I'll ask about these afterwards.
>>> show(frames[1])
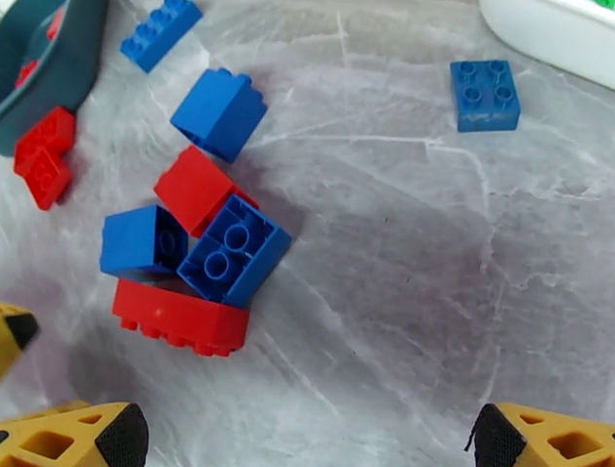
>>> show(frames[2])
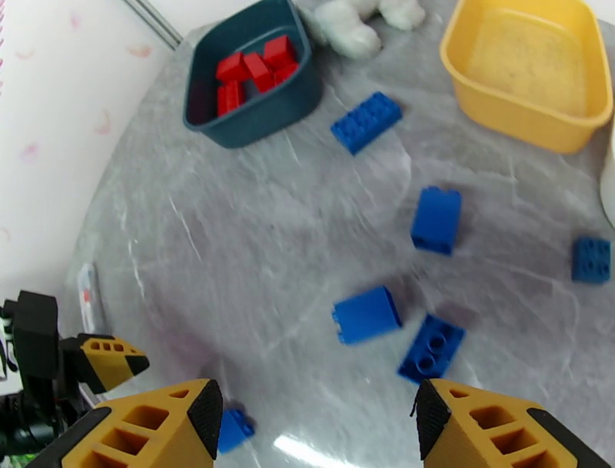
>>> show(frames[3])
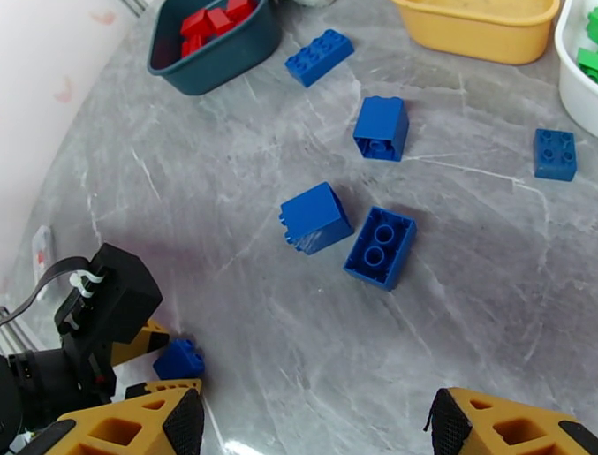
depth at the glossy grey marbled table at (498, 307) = 8.4 inches
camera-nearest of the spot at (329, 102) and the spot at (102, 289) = the spot at (102, 289)
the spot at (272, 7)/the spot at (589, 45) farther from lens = the spot at (272, 7)
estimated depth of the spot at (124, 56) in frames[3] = 23.1 inches
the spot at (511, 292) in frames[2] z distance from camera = 8.2 inches
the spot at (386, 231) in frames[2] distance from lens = 10.4 inches
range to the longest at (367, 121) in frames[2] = 11.2 inches
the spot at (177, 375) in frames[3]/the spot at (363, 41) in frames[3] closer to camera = the spot at (177, 375) in frames[3]
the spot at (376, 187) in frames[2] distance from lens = 11.1 inches
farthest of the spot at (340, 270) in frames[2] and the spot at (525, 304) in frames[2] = the spot at (340, 270) in frames[2]
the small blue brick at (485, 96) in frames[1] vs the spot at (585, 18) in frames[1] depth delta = 1.8 inches
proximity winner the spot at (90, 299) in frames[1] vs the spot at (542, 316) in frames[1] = the spot at (542, 316) in frames[1]
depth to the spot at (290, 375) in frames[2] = 10.0 inches
